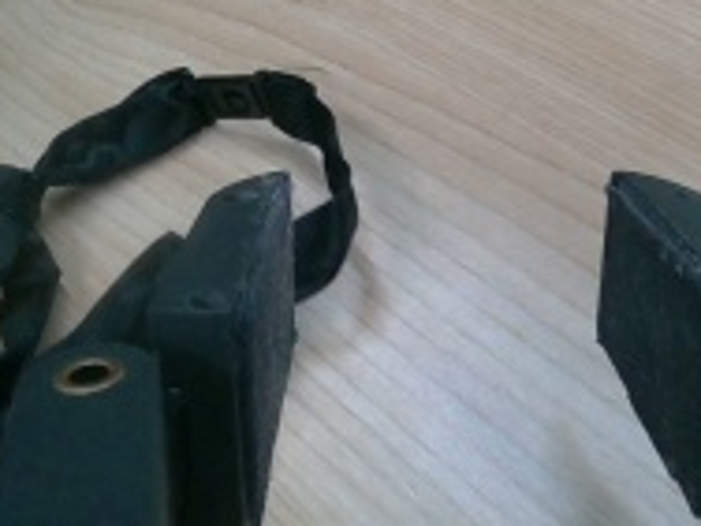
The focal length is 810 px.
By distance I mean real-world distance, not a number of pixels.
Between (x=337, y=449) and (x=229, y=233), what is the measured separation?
69 mm

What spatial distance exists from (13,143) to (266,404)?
15.3 cm

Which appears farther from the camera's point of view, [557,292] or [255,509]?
[557,292]

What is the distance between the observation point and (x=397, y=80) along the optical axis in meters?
0.195

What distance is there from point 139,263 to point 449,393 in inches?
2.61

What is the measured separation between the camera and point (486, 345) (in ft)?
0.493

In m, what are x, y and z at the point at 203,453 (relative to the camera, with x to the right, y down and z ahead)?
(-0.013, 0.017, 0.076)

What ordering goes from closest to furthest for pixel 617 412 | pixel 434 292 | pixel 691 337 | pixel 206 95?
pixel 691 337 → pixel 617 412 → pixel 434 292 → pixel 206 95

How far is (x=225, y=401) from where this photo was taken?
0.074 metres

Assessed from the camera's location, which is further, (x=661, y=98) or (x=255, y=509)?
(x=661, y=98)

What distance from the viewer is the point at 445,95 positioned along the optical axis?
189 mm

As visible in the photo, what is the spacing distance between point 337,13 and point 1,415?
0.424 ft

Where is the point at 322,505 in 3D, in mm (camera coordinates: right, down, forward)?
(-4, 40, 140)

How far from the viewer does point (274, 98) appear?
0.177 m

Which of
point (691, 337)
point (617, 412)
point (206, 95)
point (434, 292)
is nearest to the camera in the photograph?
point (691, 337)

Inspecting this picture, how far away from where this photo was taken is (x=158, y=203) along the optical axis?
0.608 feet

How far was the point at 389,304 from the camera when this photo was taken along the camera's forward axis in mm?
159

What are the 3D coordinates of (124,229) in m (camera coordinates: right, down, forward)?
(-0.050, -0.008, 0.183)

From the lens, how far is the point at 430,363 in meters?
0.150

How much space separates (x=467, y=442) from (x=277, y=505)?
3.4 centimetres

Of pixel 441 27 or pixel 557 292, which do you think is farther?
pixel 441 27

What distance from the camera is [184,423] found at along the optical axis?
75mm

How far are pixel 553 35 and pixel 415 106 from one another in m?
0.040
